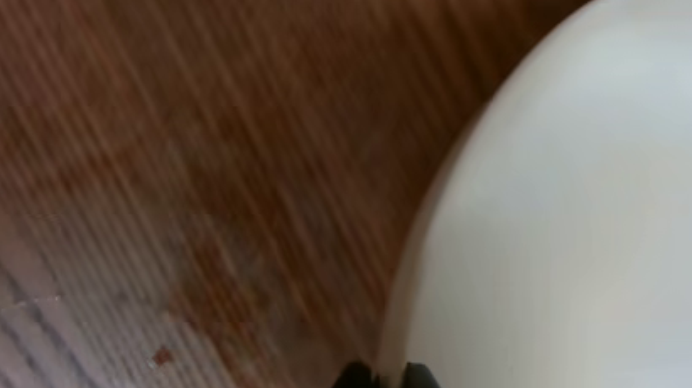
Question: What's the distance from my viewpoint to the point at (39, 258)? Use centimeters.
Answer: 17.1 centimeters

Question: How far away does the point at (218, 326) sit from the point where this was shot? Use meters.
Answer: 0.173 meters

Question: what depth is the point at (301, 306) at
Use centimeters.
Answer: 17.3 centimeters

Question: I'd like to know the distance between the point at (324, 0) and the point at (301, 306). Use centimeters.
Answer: 9.4 centimeters

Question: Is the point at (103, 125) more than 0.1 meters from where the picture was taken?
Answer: yes

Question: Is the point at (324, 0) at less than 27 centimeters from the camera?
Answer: yes

